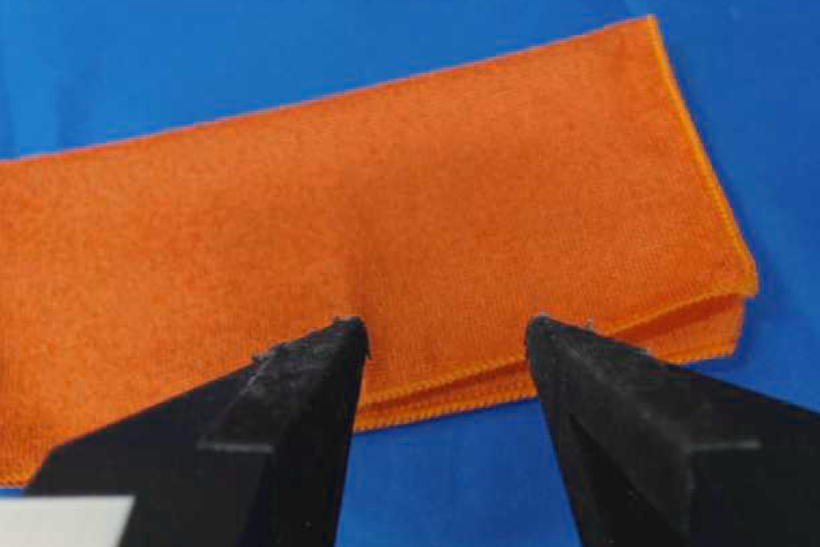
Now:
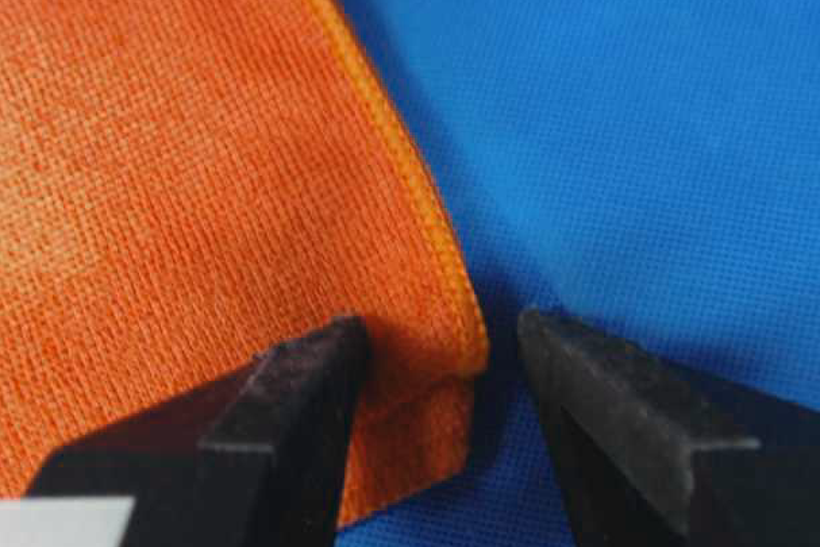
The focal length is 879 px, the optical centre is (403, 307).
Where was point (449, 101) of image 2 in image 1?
[741, 217]
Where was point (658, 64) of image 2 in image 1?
out of view
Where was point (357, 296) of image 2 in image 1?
[695, 279]
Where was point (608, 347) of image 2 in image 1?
on the gripper
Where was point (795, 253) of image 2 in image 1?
out of view
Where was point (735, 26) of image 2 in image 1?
out of view
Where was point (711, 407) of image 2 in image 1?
on the gripper
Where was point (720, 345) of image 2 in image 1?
out of view
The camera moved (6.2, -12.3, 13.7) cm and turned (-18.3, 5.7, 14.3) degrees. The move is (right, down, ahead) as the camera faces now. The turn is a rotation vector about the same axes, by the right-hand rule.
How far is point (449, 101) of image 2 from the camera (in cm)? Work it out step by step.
Same point in image 1: (741, 217)
Lens distortion: small
With the camera's turn undone = (741, 217) rotated by (18.3, -5.7, -14.3) degrees = (602, -155)
Shift in y = -155 - 101 = -256 px
Pixels from centre = -155 - 307 = -462 px
Depth = (focal length × move down - pixels from centre × move ahead) / shift = (879 × (-12.3) - (-462) × 13.7) / (-256) = (-10811.7 - (-6329.4)) / (-256) = -4482.3 / (-256) = 17.5 cm
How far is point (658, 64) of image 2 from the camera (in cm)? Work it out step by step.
Same point in image 1: out of view, so can't triangulate
Depth ≈ 17.0 cm
